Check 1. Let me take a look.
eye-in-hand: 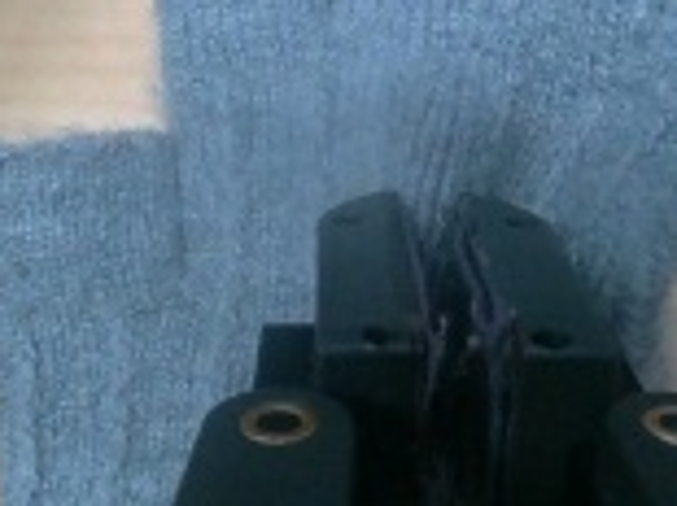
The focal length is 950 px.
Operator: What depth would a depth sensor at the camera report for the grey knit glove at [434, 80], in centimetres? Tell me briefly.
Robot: It's 10 centimetres away.
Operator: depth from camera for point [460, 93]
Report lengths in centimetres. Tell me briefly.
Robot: Estimated at 10 centimetres.
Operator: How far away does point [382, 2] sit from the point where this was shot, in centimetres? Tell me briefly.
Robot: Roughly 11 centimetres from the viewpoint.
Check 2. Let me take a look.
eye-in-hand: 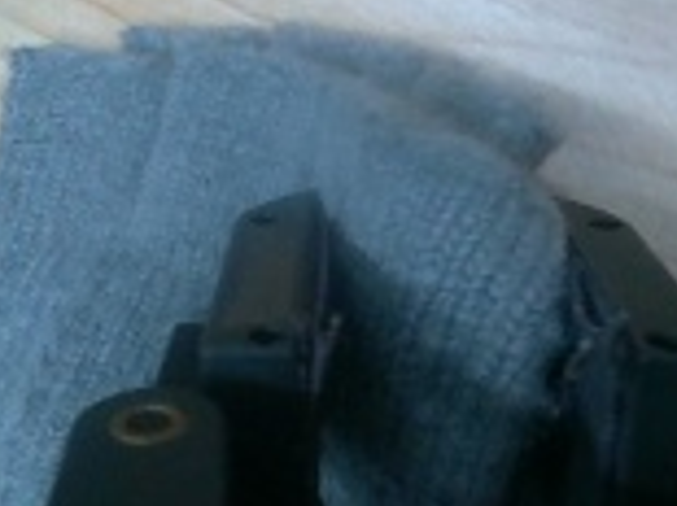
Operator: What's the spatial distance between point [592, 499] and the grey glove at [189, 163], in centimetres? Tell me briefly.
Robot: That's roughly 6 centimetres.
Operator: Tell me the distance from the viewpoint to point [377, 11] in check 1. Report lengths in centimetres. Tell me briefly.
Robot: 11 centimetres from the camera.
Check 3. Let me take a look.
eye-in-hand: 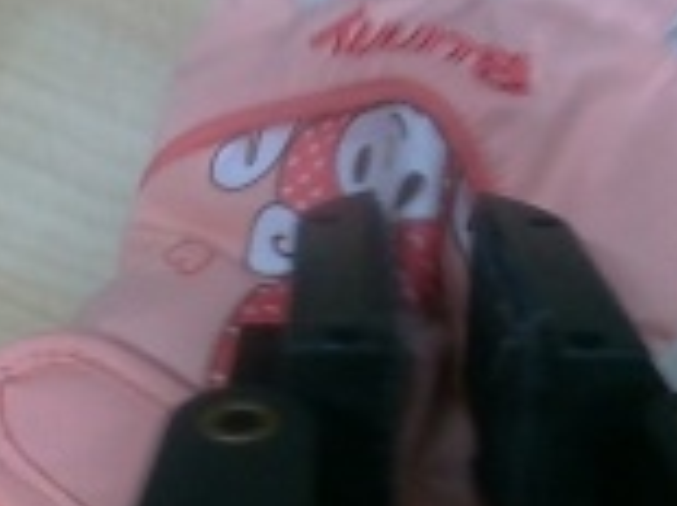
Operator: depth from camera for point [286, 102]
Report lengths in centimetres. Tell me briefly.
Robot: Roughly 15 centimetres.
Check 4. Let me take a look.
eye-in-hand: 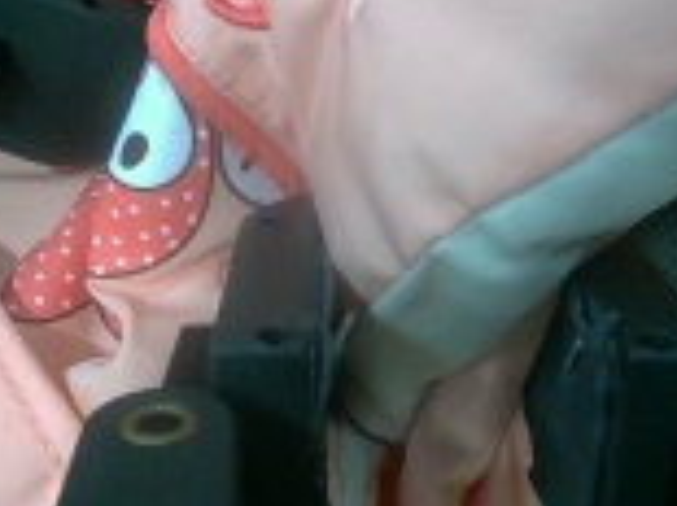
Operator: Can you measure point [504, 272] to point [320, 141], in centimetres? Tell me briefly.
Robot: Just about 2 centimetres.
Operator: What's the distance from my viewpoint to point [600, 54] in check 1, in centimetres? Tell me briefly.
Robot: That's 10 centimetres.
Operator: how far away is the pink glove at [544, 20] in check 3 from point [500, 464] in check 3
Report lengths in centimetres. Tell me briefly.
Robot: That's roughly 9 centimetres.
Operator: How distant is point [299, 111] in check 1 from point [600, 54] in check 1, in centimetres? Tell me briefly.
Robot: I get 3 centimetres.
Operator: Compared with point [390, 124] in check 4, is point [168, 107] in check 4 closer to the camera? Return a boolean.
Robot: false
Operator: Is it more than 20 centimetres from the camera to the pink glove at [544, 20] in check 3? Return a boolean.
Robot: false
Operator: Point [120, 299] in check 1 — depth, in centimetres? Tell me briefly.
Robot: I'd estimate 11 centimetres.
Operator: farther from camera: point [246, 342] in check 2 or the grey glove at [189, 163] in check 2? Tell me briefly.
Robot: I'd go with the grey glove at [189, 163] in check 2.
